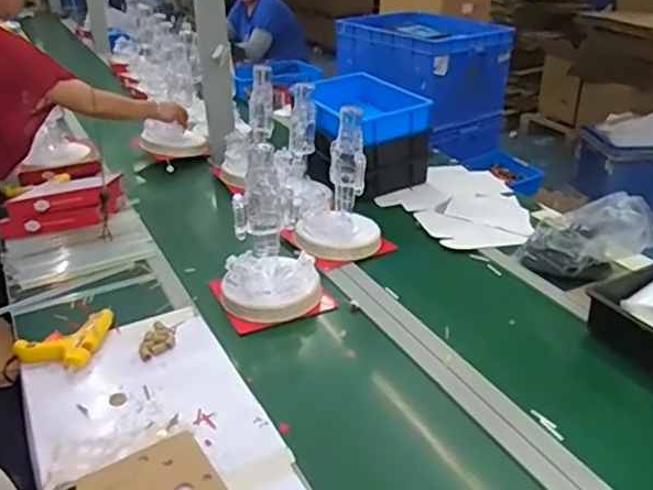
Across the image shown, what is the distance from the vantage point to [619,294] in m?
1.267

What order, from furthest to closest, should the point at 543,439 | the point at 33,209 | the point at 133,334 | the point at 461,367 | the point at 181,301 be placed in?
1. the point at 33,209
2. the point at 181,301
3. the point at 133,334
4. the point at 461,367
5. the point at 543,439

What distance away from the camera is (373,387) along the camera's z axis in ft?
4.340

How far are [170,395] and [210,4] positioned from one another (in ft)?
3.960

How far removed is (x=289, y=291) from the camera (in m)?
1.297

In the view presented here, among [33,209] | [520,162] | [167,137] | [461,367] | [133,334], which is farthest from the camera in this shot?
[520,162]

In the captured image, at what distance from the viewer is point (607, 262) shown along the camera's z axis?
4.480ft

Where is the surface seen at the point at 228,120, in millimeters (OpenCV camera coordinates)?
(-326, -414, 2114)

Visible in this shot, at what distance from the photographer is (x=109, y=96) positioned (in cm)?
201.7

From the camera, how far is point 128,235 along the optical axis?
5.338ft

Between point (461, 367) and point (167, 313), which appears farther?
point (167, 313)

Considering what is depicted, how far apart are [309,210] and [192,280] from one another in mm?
330

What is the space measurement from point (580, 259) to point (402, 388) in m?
0.493

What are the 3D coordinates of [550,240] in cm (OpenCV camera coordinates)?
(51.1, -1.0, 141.4)

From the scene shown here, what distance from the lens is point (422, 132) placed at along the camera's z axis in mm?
1845

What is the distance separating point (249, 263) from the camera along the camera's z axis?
4.284ft

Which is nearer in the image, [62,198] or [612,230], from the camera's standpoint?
[612,230]

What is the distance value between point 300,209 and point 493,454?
726 mm

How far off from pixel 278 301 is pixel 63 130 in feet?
4.480

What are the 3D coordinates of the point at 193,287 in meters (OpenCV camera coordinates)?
(-0.310, 0.100, 1.473)

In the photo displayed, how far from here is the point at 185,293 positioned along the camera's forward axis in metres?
1.450

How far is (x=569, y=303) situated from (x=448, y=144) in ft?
4.608
